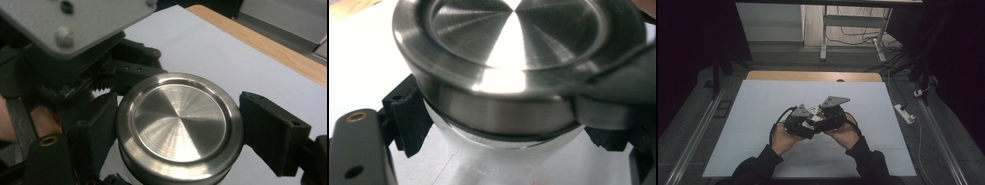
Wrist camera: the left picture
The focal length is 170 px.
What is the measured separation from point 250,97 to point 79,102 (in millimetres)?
100

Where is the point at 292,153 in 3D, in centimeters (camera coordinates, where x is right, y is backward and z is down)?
(5.3, -6.8, 2.5)

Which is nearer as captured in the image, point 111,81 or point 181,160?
point 181,160

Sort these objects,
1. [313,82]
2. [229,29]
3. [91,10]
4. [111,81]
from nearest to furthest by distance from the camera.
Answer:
1. [91,10]
2. [111,81]
3. [313,82]
4. [229,29]

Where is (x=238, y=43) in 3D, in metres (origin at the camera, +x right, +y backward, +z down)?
(0.181, -0.405, -0.118)

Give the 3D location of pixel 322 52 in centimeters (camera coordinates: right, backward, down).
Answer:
(124.0, -129.7, -31.3)

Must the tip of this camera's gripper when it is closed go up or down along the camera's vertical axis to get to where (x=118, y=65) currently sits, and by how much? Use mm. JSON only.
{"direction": "up", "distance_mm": 27}

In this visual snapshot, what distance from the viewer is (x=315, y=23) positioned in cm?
131.9

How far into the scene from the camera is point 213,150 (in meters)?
0.077

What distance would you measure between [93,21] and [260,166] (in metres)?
0.261

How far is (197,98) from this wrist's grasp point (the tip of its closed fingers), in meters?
0.022

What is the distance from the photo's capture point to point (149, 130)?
81mm

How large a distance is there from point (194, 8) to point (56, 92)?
1.857ft

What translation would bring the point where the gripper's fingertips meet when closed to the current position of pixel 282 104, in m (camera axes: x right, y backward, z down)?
(0.199, -0.179, 0.015)

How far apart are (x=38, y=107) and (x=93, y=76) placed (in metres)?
0.040

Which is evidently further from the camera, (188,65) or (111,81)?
(188,65)

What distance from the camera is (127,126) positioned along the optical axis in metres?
0.081

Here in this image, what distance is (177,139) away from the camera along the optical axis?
0.079m

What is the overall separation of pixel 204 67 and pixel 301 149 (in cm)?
29.7

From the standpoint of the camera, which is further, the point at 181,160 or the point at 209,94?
the point at 209,94

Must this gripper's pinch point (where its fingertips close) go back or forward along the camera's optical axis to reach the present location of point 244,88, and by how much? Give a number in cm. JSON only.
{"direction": "forward", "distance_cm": 20.3}

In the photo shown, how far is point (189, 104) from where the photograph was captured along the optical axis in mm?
91

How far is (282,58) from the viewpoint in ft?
1.296

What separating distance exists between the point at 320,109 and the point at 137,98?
0.340 m

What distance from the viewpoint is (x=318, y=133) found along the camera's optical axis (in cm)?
25.5

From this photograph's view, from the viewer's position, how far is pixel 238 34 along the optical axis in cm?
46.2

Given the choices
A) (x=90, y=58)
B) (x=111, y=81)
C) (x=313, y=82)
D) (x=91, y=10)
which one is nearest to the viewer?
(x=91, y=10)
